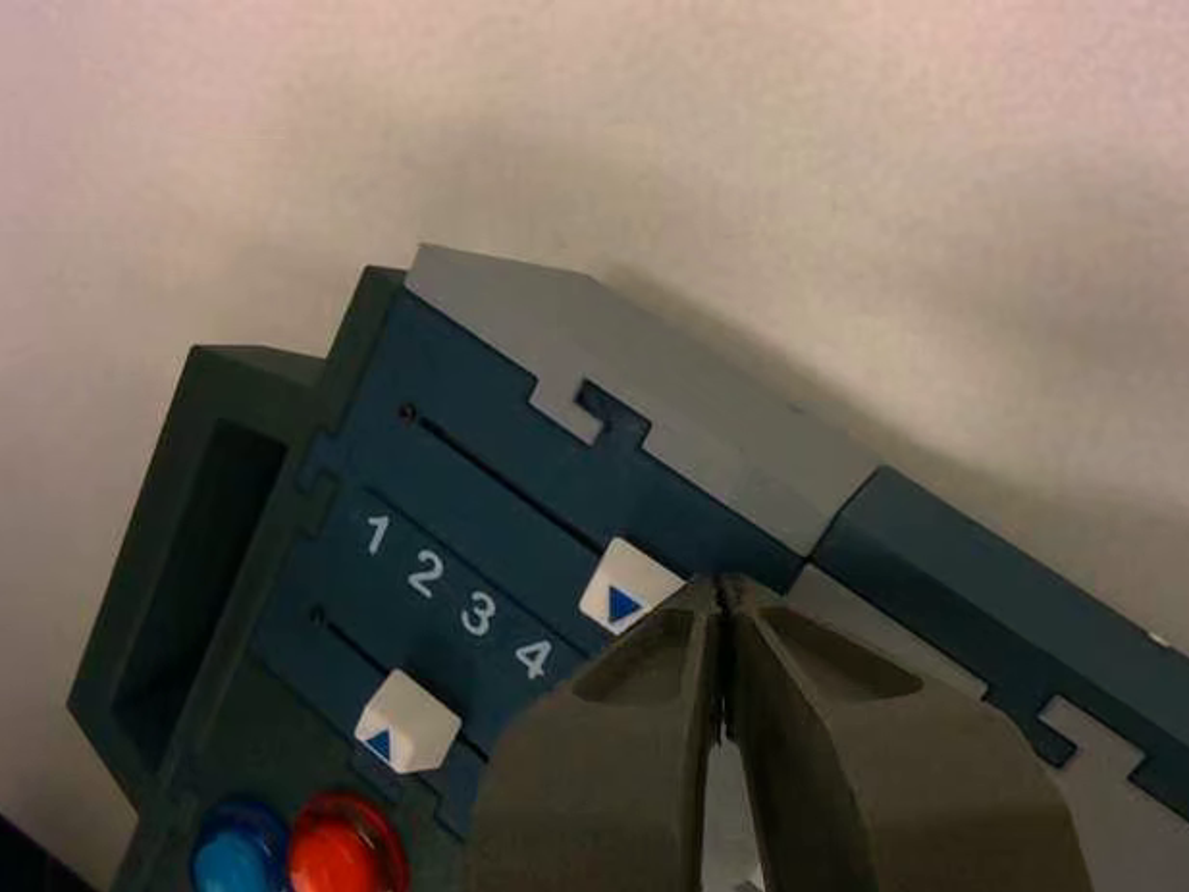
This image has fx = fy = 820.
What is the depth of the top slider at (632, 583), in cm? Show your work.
Actual span ≈ 1.5 cm
Opposite edges: (602, 627), (651, 558)
Apparent span = √((651 − 602)² + (627 − 558)²) = 85 px
Depth = focal length × actual span ÷ apparent span = 820 × 1.5 ÷ 85 = 14.5 cm
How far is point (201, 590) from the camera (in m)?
0.219
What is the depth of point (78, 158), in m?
0.319
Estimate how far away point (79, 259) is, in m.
0.325
